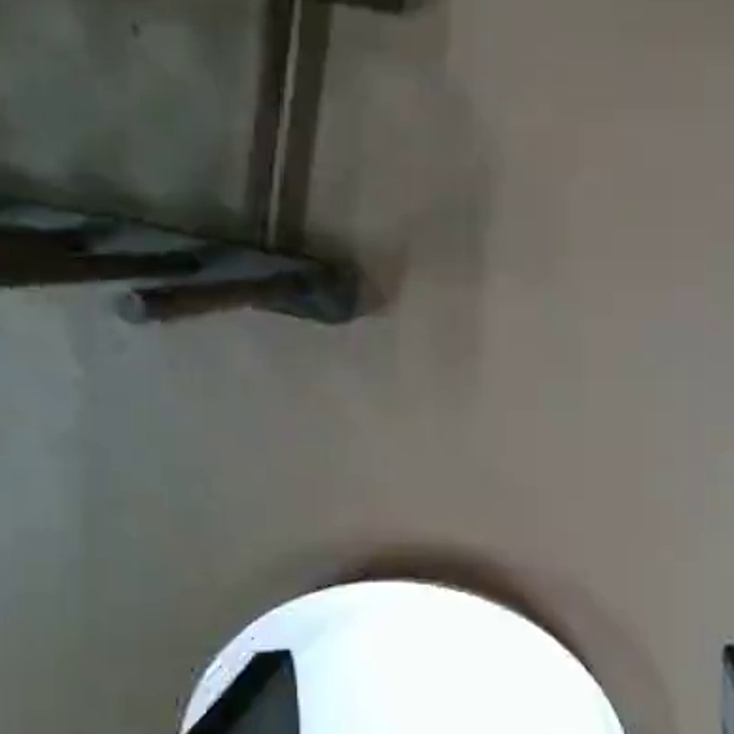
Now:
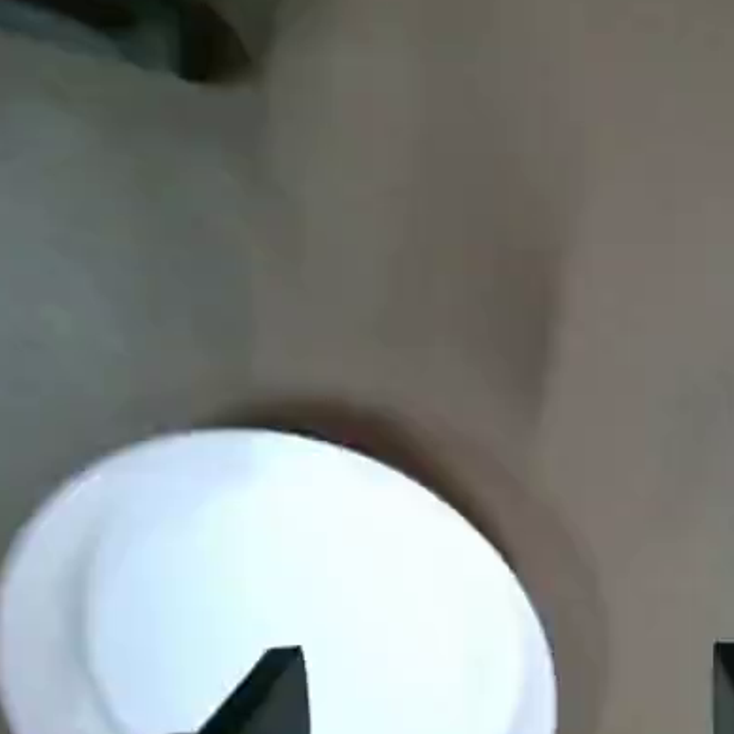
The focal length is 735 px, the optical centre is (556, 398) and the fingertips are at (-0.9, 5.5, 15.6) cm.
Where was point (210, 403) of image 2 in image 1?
[345, 557]
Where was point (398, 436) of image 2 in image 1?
[499, 574]
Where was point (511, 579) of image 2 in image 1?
[594, 686]
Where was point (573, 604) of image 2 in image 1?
[645, 704]
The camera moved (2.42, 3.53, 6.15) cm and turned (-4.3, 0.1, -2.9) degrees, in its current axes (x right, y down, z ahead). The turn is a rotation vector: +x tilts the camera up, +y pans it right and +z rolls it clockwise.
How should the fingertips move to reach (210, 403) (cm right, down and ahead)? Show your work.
Same point in image 1: (345, 557)
Lens distortion: small
With the camera's turn undone = (345, 557) rotated by (4.3, -0.1, 2.9) degrees = (340, 489)
Shift in x = 340 - 210 = 130 px
Pixels from centre = 340 - 556 = -216 px
Depth = (focal length × move right - pixels from centre × move ahead) / shift = (735 × 2.42 - (-216) × 6.15) / 130 = (1778.7 - (-1328.4)) / 130 = 3107.1 / 130 = 23.9 cm
Right of the camera = (x - centre x) × depth / focal length = (210 - 556) × 23.9 / 735 = -11.3 cm
Down from the camera = (y - centre y) × depth / focal length = (403 - 398) × 23.9 / 735 = 0.2 cm
Offset = (right, down, depth) - fingertips = (-11.3, 0.2, 23.9) - (-0.9, 5.5, 15.6) = (-10.4, -5.3, 8.3) cm
Is that point where the fingertips would close? no
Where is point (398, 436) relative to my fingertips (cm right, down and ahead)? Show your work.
Same point in image 1: (499, 574)
Lens distortion: small
With the camera's turn undone = (499, 574) rotated by (4.3, -0.1, 2.9) degrees = (491, 514)
Shift in x = 491 - 398 = 93 px
Pixels from centre = 491 - 556 = -65 px
Depth = (focal length × move right - pixels from centre × move ahead) / shift = (735 × 2.42 - (-65) × 6.15) / 93 = (1778.7 - (-399.75)) / 93 = 2178.45 / 93 = 23.4 cm
Right of the camera = (x - centre x) × depth / focal length = (398 - 556) × 23.4 / 735 = -5.0 cm
Down from the camera = (y - centre y) × depth / focal length = (436 - 398) × 23.4 / 735 = 1.2 cm
Offset = (right, down, depth) - fingertips = (-5.0, 1.2, 23.4) - (-0.9, 5.5, 15.6) = (-4.1, -4.3, 7.8) cm
Is that point where the fingertips would close? no
